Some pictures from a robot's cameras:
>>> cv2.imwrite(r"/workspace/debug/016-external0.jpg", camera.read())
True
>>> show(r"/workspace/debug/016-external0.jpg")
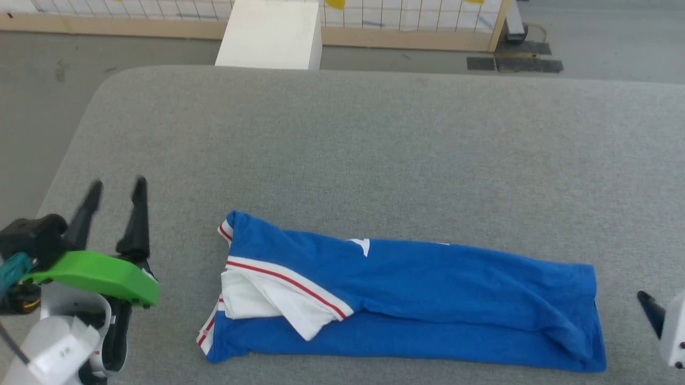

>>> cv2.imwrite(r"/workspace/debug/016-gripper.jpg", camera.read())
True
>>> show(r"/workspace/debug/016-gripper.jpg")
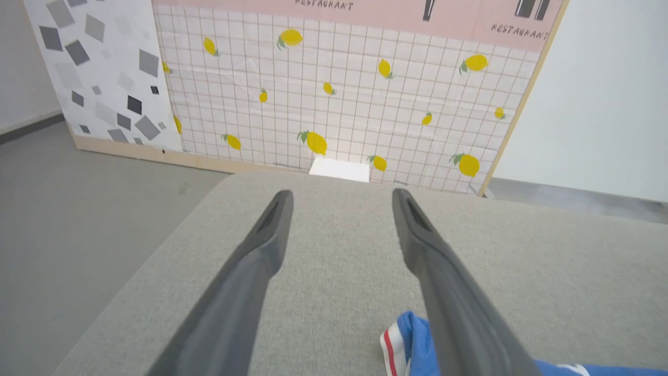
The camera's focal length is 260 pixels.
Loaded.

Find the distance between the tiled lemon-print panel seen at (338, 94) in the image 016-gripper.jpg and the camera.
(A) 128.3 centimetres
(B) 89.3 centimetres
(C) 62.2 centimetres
B
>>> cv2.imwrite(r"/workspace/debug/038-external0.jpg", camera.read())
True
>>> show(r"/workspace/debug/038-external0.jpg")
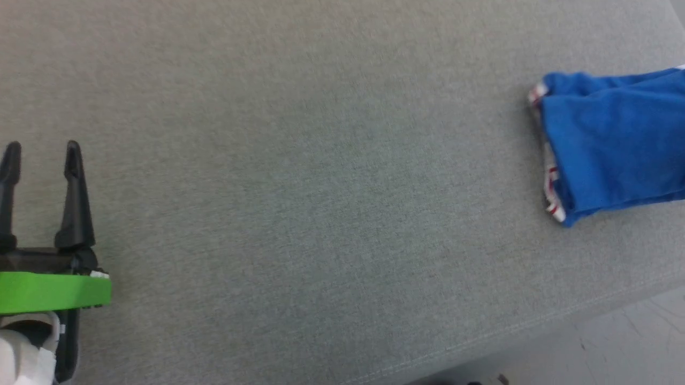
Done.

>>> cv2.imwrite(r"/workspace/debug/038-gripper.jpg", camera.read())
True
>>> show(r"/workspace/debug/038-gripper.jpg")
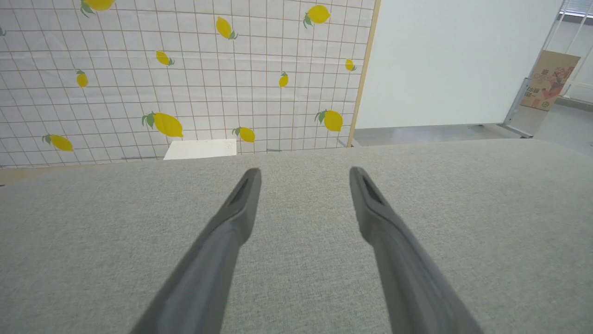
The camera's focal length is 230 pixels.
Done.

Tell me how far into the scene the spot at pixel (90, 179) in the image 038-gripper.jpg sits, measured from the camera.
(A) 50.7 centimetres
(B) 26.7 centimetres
B
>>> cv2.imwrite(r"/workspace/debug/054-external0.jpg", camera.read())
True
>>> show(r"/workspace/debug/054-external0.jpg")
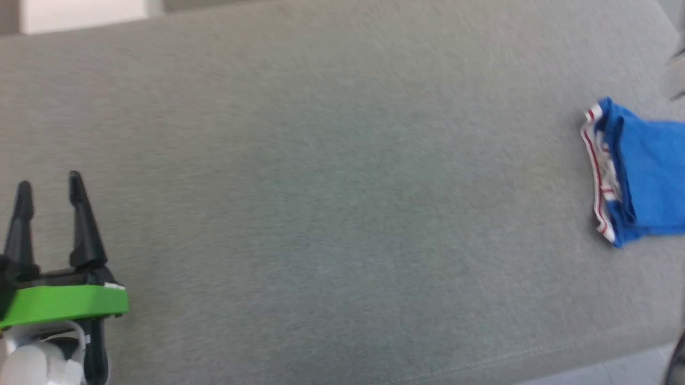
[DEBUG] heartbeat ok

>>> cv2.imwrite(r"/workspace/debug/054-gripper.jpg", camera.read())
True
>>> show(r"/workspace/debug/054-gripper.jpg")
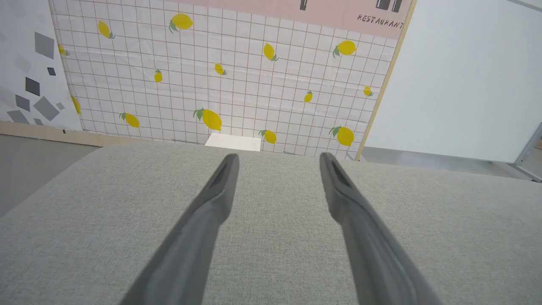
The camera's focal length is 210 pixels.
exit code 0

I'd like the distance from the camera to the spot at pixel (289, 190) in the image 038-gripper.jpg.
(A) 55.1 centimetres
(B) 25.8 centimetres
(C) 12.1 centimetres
B
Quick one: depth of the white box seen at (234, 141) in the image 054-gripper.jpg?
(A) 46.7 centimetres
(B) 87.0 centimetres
B
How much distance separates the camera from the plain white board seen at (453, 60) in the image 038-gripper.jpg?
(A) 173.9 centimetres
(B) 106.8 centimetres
B
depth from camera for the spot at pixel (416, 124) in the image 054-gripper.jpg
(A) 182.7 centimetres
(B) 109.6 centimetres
B
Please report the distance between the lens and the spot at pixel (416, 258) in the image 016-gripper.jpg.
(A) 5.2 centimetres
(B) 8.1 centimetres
B
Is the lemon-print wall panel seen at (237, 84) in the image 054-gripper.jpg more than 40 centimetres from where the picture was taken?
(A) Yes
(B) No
A
